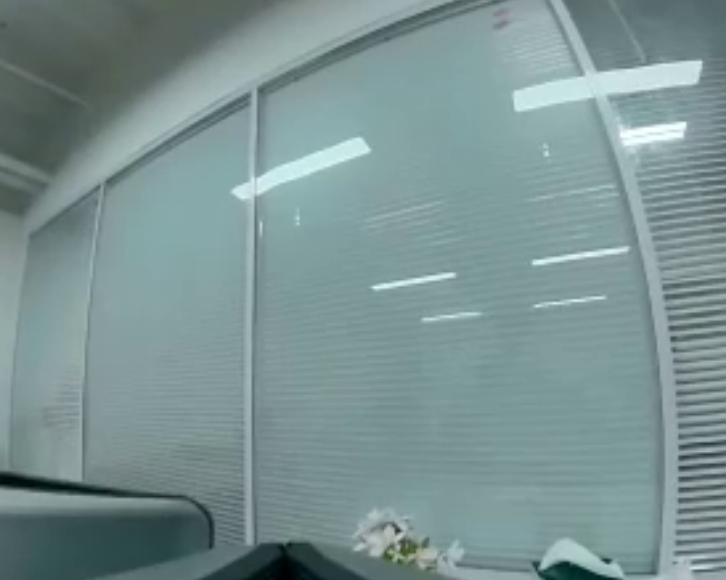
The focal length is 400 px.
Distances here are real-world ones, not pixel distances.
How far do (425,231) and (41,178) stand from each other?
286.2 centimetres

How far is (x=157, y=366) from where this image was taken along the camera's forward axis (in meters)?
1.40

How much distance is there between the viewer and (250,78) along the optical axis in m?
1.55

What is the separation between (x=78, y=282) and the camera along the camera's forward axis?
183.8cm

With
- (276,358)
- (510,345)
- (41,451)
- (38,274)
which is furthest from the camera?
(38,274)

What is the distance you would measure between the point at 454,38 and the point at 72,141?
2535 millimetres

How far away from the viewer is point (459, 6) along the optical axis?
3.981ft

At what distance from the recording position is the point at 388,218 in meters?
1.14

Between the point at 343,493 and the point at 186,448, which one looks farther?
the point at 186,448

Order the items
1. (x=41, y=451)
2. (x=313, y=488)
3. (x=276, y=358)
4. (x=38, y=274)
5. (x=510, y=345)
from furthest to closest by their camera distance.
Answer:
(x=38, y=274)
(x=41, y=451)
(x=276, y=358)
(x=313, y=488)
(x=510, y=345)

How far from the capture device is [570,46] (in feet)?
3.38

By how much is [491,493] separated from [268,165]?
123.3 centimetres

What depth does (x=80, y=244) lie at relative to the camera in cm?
191.8

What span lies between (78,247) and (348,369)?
1849mm

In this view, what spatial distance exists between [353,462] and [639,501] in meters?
0.68

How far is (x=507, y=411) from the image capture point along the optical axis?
0.88m

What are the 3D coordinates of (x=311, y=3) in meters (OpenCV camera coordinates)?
(-0.173, -1.205, 1.524)

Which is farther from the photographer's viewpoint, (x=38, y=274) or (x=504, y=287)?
(x=38, y=274)

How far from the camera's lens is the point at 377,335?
3.490 feet

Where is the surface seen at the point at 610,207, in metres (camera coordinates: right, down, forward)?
(0.583, -0.202, 0.903)

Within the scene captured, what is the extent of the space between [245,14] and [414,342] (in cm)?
175.4

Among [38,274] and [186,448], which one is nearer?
[186,448]

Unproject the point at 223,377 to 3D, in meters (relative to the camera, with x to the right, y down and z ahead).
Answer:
(-0.458, 0.287, 1.245)
